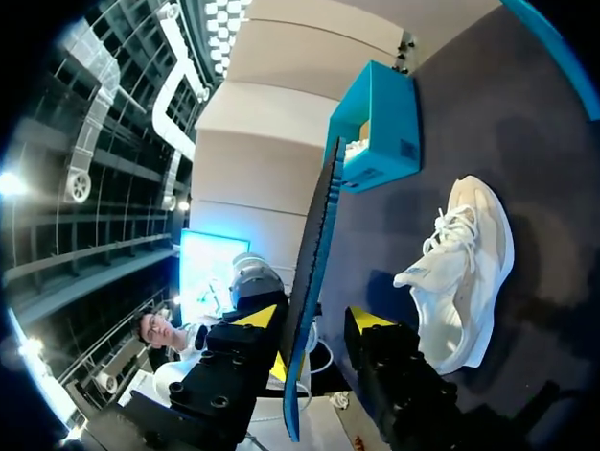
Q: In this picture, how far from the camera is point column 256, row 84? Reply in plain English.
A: Looks like 5.7 feet.
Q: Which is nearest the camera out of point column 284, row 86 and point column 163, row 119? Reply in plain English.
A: It's point column 284, row 86.
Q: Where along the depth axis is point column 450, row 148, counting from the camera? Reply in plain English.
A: Depth: 1.0 feet.
